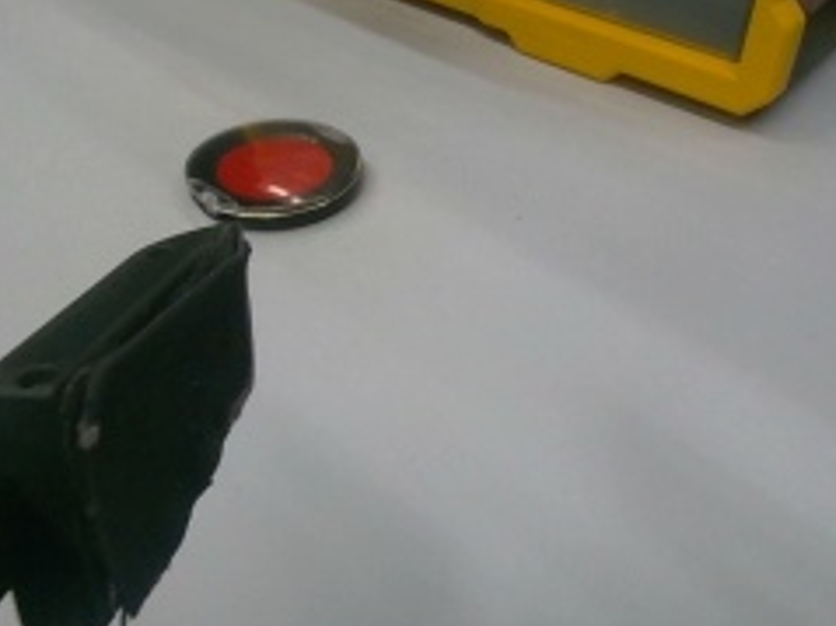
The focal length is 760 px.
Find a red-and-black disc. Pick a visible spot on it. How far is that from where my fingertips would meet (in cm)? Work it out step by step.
Where the fingertips would meet: pixel (555, 264), depth ≈ 11.2 cm
Red-and-black disc: pixel (278, 169), depth ≈ 27.1 cm
Forward = object depth - fingertip depth = 27.1 - 11.2 = 15.9 cm
Right of the fingertips ≈ -8.6 cm
Down from the fingertips ≈ -2.4 cm
Distance = √(forward² + right² + down²) = √(15.9² + (-8.6)² + (-2.4)²) = 18.2 cm
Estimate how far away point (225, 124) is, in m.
0.309
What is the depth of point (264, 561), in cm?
16.3
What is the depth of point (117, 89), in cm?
32.8
